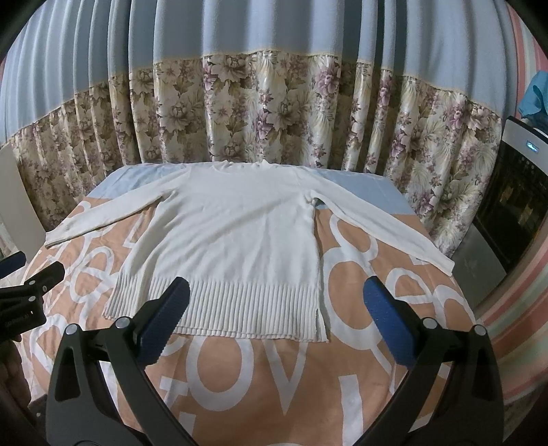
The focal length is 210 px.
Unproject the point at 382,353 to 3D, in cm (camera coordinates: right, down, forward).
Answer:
(15.1, 18.8, 22.5)

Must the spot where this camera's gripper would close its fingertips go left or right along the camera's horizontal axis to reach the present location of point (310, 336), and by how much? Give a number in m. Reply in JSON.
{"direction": "right", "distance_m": 0.048}

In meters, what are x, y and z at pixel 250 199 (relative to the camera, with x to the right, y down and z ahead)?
(-0.057, -0.046, 0.508)

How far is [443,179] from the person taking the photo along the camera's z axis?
61.3cm

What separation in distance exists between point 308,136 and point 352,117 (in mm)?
196

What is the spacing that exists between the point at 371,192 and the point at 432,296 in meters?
0.359

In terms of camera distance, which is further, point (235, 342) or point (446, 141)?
point (446, 141)

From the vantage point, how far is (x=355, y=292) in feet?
1.030

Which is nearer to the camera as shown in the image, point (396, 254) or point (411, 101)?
point (396, 254)

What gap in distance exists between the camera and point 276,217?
1.512 feet

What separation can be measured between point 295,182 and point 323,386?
494 mm

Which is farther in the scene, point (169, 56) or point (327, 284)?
point (169, 56)

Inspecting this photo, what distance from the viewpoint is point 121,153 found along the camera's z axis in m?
0.793

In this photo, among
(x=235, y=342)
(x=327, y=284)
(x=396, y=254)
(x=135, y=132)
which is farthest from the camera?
(x=135, y=132)

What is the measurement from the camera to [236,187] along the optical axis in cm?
55.2

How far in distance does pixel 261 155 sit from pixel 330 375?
0.759 metres

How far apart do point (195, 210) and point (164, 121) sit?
0.521m

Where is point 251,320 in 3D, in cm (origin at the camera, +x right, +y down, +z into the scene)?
(-3.2, 14.2, 27.1)

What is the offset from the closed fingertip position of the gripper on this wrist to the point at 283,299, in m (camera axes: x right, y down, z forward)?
(0.013, 0.084, 0.172)

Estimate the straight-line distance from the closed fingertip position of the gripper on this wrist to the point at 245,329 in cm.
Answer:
17.8

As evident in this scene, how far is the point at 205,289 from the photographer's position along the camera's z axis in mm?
306

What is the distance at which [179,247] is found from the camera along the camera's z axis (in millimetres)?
370

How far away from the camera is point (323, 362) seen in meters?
0.223

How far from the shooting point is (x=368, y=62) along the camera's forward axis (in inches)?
21.06

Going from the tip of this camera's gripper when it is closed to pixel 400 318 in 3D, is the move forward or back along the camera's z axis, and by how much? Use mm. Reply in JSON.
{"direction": "back", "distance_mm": 60}

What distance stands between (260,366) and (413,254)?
372 mm

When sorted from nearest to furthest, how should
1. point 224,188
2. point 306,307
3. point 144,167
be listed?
point 306,307 < point 224,188 < point 144,167
